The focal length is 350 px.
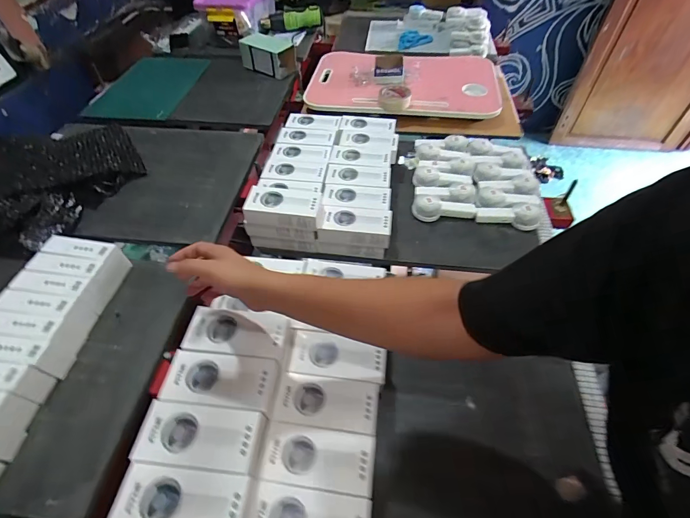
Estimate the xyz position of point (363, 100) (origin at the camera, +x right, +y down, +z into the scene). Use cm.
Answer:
(5.5, -45.8, 102.5)

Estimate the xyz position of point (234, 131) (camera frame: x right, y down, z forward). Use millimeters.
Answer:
(-327, -376, 1045)

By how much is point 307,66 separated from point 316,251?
1016 millimetres

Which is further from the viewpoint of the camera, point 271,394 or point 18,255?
point 18,255

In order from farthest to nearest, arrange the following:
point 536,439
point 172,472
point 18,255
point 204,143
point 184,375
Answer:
point 204,143 → point 18,255 → point 536,439 → point 184,375 → point 172,472

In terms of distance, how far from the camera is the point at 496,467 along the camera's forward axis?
51.7 centimetres

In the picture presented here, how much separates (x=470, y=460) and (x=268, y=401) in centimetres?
31.2

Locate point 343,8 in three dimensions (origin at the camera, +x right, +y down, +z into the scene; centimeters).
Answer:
(-0.7, -146.6, 207.5)

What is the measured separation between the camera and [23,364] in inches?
21.57

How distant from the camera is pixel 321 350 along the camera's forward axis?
0.55 m

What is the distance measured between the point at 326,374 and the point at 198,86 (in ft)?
3.65

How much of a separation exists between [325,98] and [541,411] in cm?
95.8

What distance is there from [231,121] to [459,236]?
77.1cm

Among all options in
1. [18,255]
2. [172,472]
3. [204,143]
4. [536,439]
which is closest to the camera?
[172,472]

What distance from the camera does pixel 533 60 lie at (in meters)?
2.07

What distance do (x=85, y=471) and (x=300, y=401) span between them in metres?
0.34

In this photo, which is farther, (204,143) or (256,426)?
(204,143)

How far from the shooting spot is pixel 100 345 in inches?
25.46

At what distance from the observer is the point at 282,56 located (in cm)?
125.3

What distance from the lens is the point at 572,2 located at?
187.0 cm

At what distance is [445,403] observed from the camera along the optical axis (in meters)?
0.57

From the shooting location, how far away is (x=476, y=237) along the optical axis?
30.56 inches

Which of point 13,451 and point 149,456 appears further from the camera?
point 13,451
